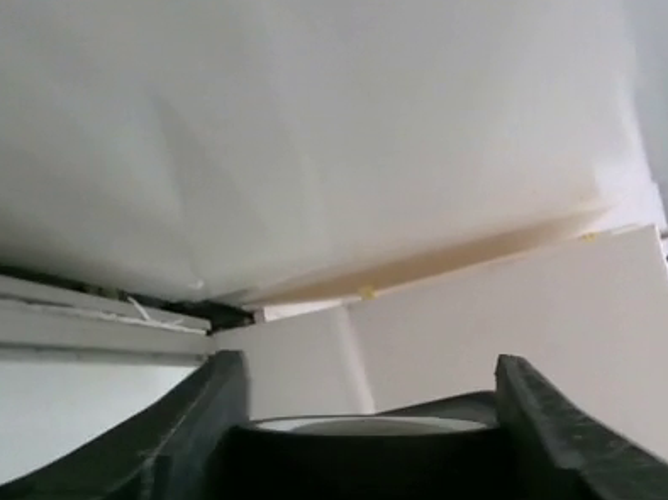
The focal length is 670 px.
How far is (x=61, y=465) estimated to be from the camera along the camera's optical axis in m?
0.09

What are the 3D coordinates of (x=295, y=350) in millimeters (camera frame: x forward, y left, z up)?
(791, 44, -119)

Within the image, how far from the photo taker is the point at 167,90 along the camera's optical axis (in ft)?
0.78

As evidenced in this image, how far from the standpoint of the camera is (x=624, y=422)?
703 millimetres

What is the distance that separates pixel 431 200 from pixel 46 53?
1.172ft

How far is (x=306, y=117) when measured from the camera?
0.29m

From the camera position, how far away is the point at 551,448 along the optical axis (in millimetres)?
88

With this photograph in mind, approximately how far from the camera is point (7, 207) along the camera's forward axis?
0.32 m

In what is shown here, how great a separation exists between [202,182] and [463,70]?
145mm

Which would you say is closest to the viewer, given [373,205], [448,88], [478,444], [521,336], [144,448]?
[144,448]

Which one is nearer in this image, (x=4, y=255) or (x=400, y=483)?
(x=400, y=483)

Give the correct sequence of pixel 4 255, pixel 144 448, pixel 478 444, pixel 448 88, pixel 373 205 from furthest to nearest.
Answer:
pixel 373 205, pixel 4 255, pixel 448 88, pixel 478 444, pixel 144 448

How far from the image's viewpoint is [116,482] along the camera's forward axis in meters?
0.08

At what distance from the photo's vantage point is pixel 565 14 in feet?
0.81

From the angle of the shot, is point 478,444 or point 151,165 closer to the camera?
point 478,444

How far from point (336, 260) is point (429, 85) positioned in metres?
0.40

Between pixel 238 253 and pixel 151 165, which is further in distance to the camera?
pixel 238 253

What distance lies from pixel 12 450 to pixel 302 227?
0.798 feet

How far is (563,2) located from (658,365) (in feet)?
1.94

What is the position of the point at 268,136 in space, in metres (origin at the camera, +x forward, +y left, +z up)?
(0.305, 0.028, 0.050)

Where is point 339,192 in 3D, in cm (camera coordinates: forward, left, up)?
(43.0, -0.5, 3.6)

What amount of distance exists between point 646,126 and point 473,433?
414 millimetres

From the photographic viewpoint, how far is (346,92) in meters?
0.27
